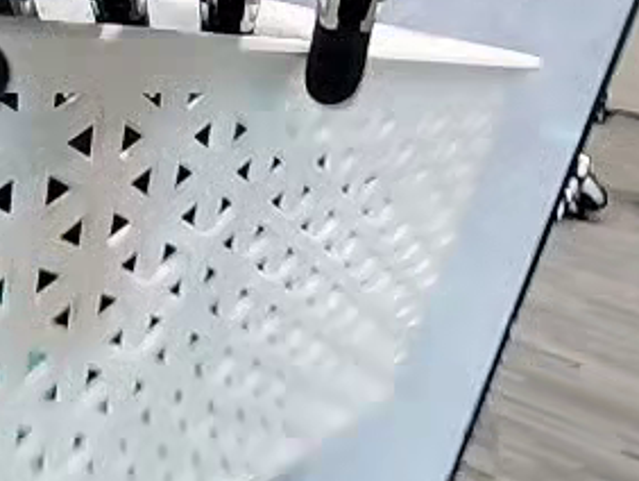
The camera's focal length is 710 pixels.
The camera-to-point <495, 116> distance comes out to 31 centimeters.
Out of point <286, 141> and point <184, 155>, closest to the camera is point <184, 155>.
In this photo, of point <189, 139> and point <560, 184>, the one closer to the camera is point <189, 139>.
